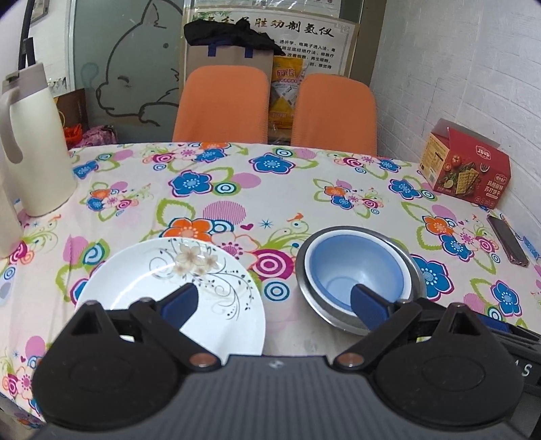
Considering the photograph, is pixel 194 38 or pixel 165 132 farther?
pixel 165 132

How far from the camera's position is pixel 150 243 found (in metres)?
0.236

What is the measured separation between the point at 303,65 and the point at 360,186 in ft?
3.554

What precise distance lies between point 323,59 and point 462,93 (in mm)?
845

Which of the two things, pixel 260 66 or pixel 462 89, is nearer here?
pixel 462 89

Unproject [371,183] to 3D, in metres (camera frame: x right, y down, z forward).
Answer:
(0.189, -0.085, 0.488)

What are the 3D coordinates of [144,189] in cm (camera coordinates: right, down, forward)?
(-22.7, -5.9, 37.8)

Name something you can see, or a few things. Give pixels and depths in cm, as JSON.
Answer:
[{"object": "blue bowl", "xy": [355, 267], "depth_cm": 28.6}, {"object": "floral tablecloth", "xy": [270, 189], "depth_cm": 42.4}, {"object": "metal bowl", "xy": [414, 270], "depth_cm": 25.2}, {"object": "red cracker box", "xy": [465, 169], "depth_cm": 45.9}, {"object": "white plate", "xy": [162, 281], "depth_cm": 23.1}]

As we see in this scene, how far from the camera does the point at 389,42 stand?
0.978 metres

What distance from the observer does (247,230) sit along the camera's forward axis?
0.338m

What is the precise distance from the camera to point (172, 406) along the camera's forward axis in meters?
0.038

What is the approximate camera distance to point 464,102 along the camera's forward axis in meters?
0.592

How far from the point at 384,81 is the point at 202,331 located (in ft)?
4.562

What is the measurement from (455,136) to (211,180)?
0.533 metres

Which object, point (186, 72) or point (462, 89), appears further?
point (186, 72)

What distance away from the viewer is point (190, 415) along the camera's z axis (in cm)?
3.6

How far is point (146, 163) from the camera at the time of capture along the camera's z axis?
45.0 cm

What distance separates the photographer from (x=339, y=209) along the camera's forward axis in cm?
40.3
